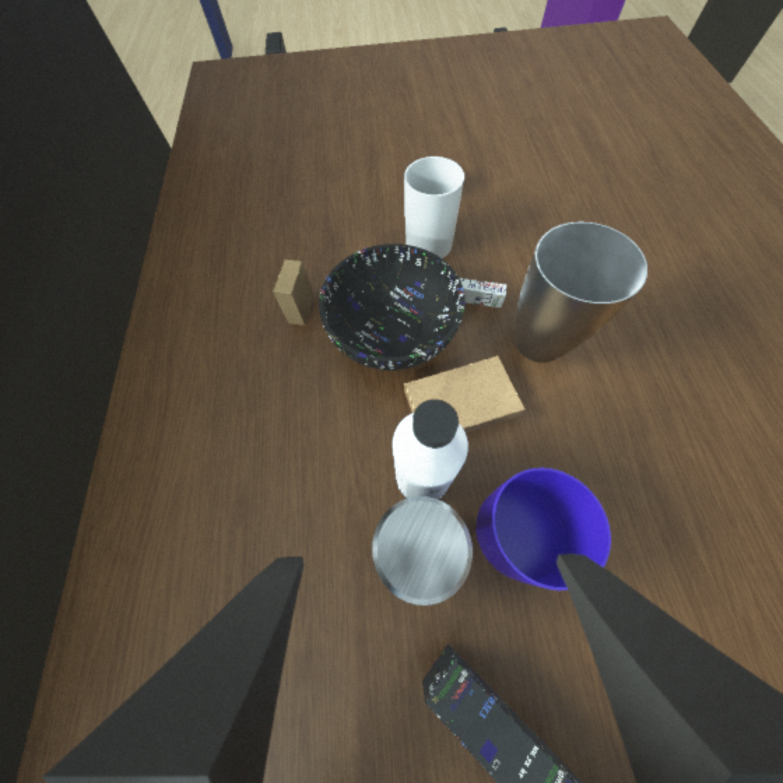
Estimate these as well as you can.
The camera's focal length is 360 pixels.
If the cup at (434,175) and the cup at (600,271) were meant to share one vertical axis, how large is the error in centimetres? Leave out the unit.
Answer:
22
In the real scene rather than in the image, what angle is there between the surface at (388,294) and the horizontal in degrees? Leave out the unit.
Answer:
34
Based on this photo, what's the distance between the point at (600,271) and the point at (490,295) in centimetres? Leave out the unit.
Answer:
13
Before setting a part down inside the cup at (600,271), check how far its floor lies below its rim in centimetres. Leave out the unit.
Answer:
13
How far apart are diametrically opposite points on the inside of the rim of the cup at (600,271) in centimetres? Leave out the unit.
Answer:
10
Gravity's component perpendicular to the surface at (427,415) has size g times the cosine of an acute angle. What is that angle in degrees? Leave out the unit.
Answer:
0
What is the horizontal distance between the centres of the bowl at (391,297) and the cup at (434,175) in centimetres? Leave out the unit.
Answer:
16
